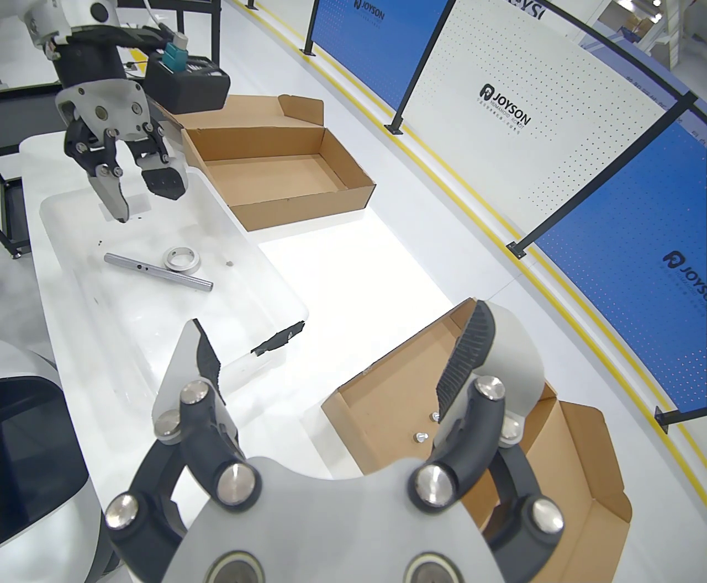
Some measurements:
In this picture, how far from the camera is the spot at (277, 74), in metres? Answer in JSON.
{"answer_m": 2.0}
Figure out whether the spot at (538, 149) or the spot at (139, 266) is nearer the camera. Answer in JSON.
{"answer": "spot at (139, 266)"}
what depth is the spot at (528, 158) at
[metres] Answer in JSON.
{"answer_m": 1.6}
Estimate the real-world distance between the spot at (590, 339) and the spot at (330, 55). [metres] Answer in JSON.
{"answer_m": 3.0}
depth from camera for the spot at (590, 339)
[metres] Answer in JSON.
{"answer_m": 1.6}
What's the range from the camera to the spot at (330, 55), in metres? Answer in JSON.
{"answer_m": 2.2}
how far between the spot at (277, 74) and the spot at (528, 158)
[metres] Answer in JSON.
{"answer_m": 2.0}
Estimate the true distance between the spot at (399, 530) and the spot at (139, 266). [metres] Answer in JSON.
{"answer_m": 0.5}
